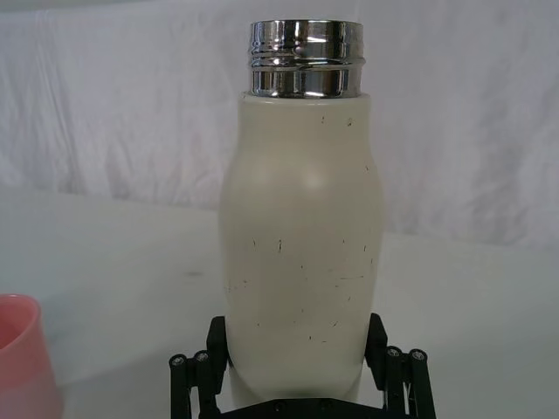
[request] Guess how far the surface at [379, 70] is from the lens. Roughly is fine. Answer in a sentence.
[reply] The distance from the camera to the surface at [379, 70] is 46 centimetres.
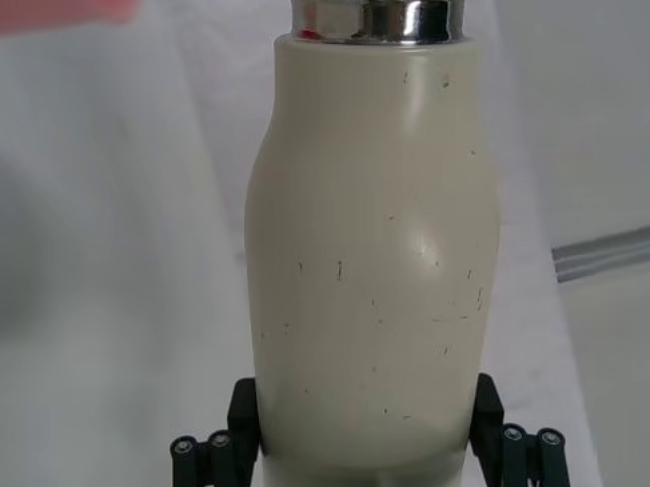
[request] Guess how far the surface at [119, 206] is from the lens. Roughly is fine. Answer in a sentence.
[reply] The distance from the camera to the surface at [119, 206] is 29 centimetres.
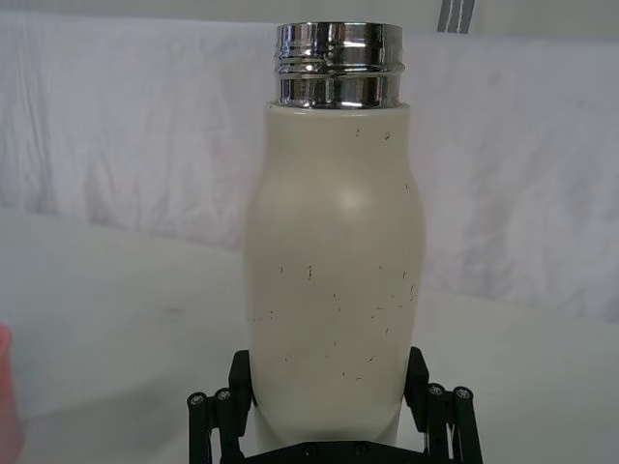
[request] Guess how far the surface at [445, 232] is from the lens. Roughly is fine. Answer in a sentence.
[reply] The distance from the camera to the surface at [445, 232] is 54 centimetres.
